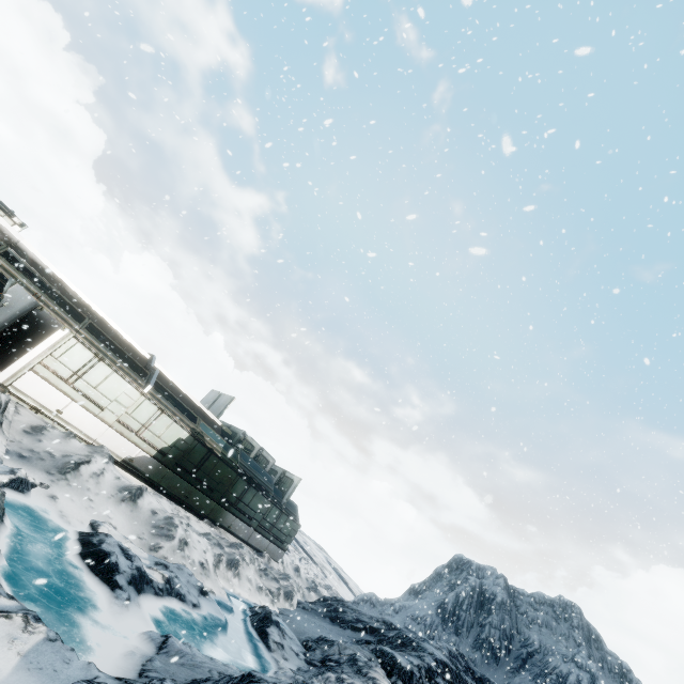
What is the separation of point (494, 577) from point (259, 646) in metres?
31.5

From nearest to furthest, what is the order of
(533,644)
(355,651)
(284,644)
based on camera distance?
(284,644) → (355,651) → (533,644)

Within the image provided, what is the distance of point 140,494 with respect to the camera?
476 inches

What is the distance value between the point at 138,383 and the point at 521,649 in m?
34.4

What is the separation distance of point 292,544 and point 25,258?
120ft

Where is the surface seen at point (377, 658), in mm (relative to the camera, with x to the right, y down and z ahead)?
(1273, 11271, 12164)

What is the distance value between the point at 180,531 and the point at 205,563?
145 cm

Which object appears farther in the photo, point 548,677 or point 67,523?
point 548,677

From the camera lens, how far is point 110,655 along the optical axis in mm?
5031

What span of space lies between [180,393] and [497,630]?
102 ft

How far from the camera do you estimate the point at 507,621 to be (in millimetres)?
28547

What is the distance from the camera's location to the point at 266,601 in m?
15.1

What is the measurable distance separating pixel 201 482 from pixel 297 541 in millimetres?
31680

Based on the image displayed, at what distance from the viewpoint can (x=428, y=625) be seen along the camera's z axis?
1115 inches

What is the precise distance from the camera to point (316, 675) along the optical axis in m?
8.85

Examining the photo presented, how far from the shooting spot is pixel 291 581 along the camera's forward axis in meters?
19.2

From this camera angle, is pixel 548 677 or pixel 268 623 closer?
pixel 268 623

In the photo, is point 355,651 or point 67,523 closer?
point 67,523

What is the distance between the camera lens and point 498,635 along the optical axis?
27.5 m

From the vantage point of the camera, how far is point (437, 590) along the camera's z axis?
33.5 meters

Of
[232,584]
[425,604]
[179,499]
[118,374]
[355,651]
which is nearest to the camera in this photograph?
[355,651]

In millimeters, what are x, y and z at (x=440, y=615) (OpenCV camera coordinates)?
(8365, 23105, 28938)

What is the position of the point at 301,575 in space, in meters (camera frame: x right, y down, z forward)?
(-2.98, 17.39, 25.47)
